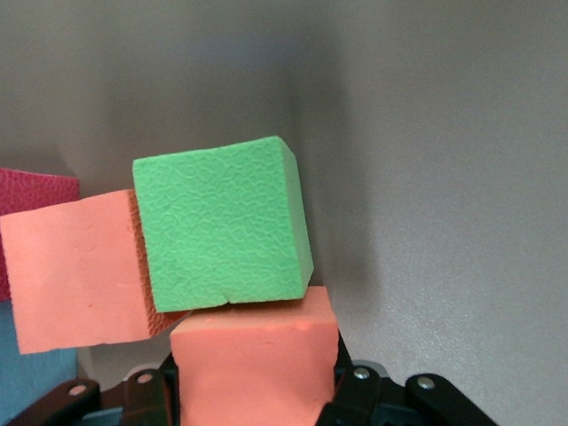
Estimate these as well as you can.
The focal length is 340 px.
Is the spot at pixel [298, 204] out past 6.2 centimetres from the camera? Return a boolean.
true
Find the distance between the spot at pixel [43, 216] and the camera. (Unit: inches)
5.2 inches from the camera.
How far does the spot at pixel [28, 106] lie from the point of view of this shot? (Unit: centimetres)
Roughly 20.3 centimetres.
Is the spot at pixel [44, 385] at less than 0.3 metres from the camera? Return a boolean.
true
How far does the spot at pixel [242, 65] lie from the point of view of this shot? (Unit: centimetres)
Estimated at 18.4 centimetres.
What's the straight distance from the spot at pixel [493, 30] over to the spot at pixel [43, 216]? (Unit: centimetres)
About 21.8 centimetres apart.
